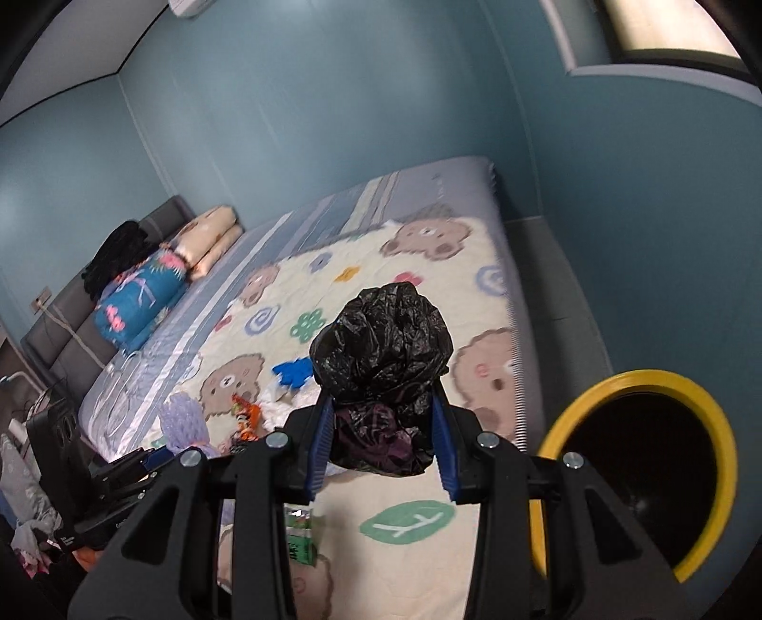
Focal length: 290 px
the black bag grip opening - 2.1 inches
